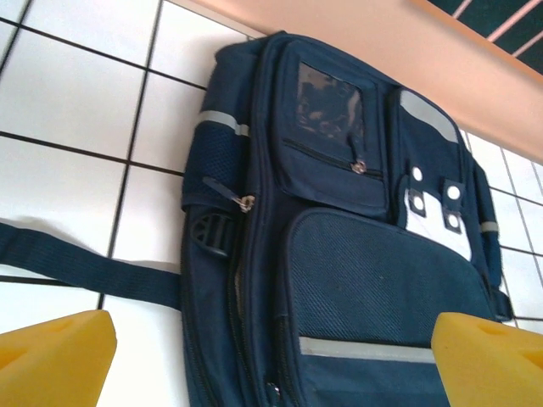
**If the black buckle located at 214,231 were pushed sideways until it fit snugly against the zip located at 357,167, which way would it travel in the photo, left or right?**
right

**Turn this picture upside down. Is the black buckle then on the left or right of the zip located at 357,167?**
right

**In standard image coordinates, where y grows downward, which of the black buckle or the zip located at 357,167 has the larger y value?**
the black buckle

